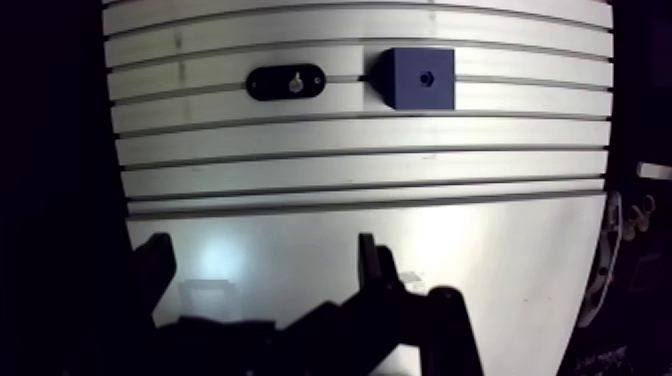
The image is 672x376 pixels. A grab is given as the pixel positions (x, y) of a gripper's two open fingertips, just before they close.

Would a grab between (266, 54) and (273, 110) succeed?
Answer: Yes

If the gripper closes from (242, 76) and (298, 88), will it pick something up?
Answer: No

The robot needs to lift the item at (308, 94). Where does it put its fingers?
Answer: [[285, 57], [285, 106]]

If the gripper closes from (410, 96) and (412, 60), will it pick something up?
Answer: No

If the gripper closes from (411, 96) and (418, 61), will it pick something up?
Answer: No

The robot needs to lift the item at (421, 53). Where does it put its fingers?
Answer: [[410, 42], [412, 113]]

